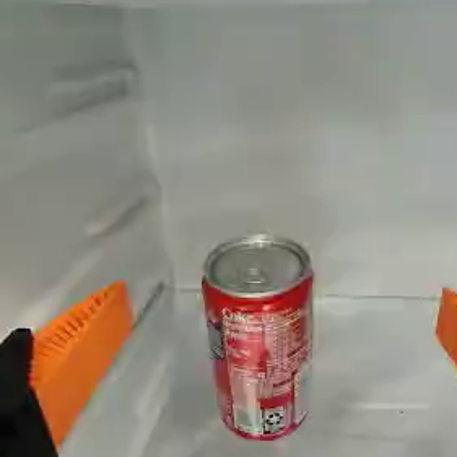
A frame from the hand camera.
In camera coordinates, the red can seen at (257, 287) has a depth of 7 in.
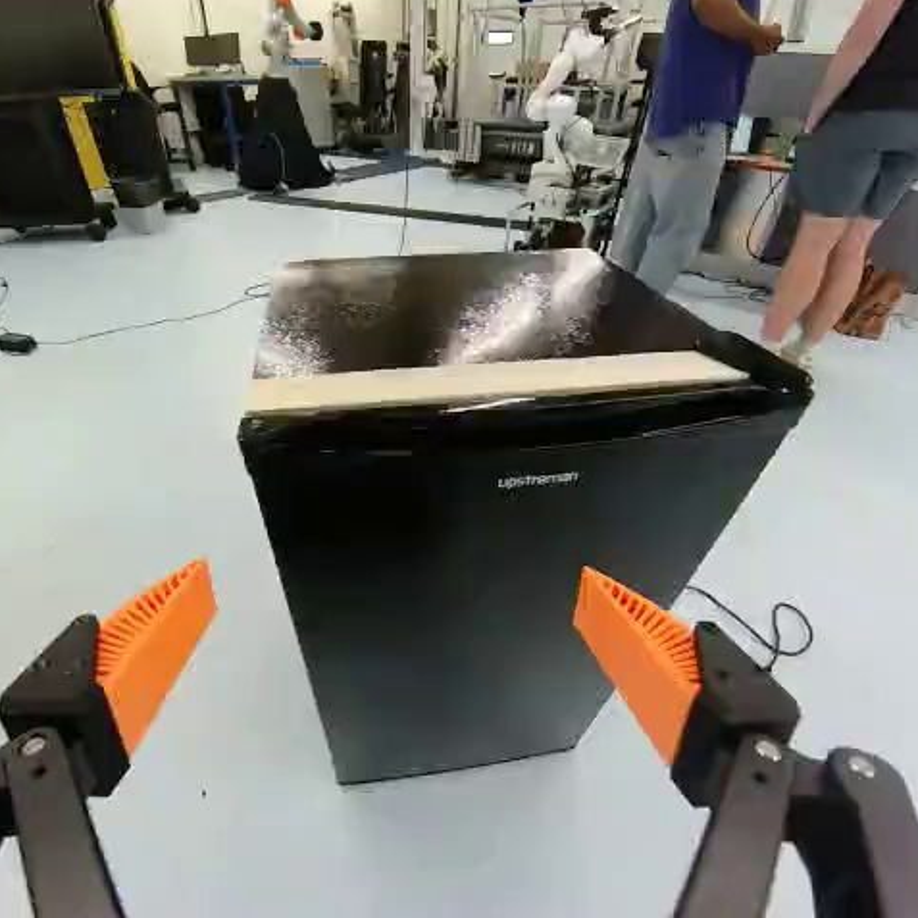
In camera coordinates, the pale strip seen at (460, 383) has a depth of 15 in.
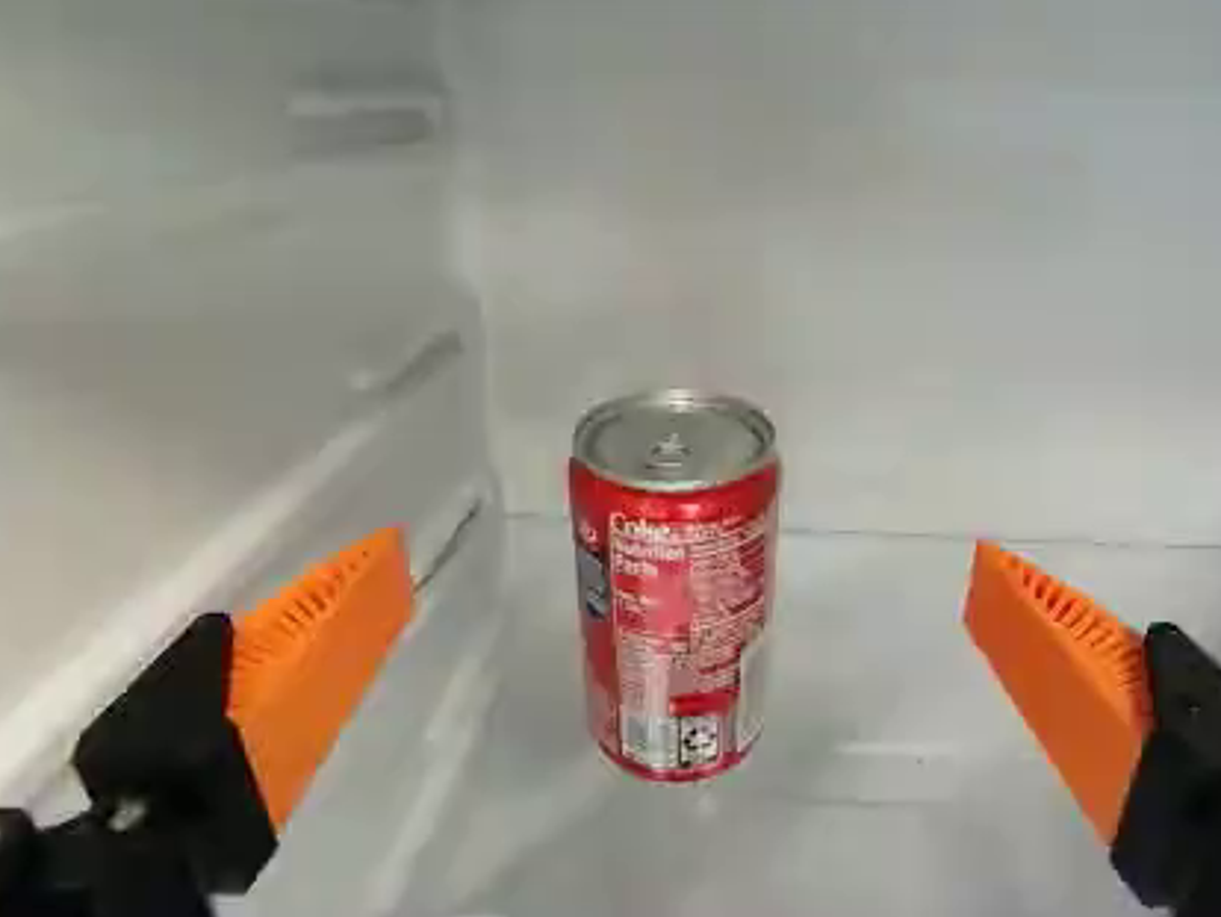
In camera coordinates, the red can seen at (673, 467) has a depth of 7 in.
